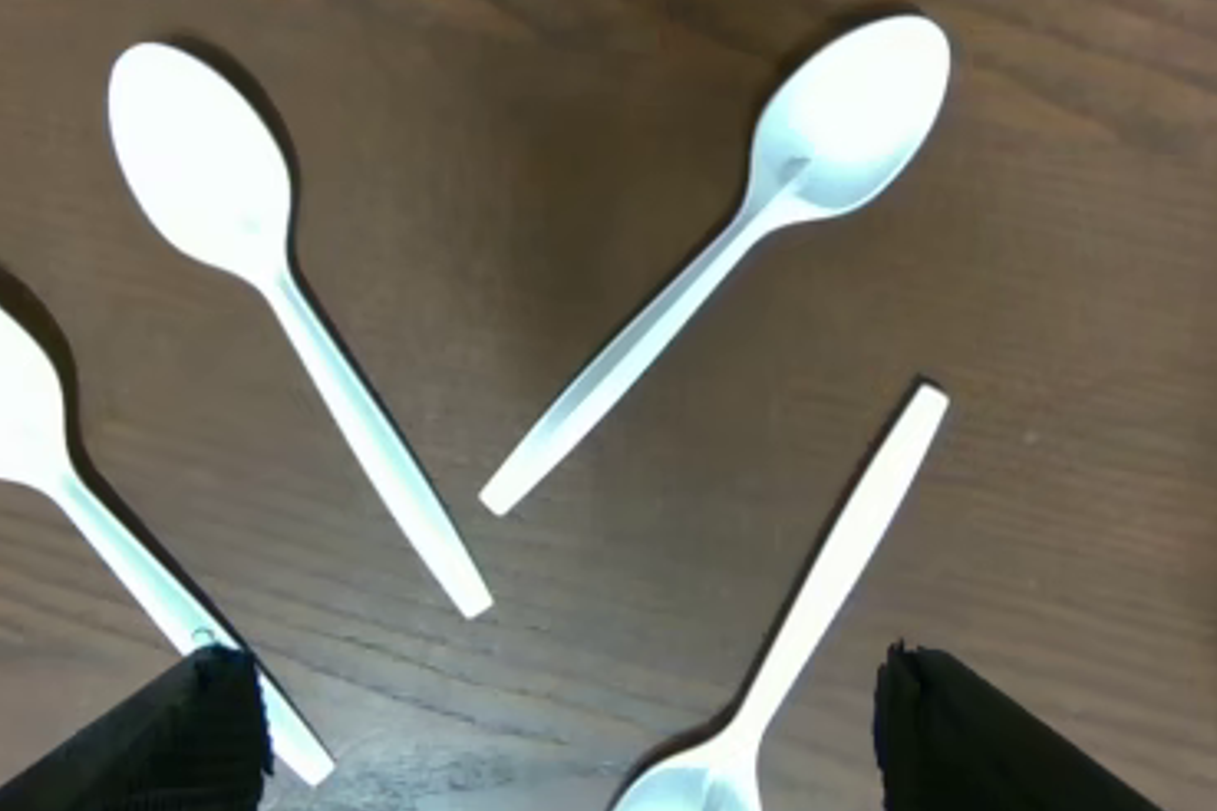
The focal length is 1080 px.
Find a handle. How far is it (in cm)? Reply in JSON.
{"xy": [364, 423], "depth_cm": 27.7}
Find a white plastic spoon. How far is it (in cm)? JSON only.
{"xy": [202, 163], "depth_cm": 27.4}
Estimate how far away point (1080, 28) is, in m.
0.29
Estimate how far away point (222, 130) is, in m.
0.27
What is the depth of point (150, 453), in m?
0.28
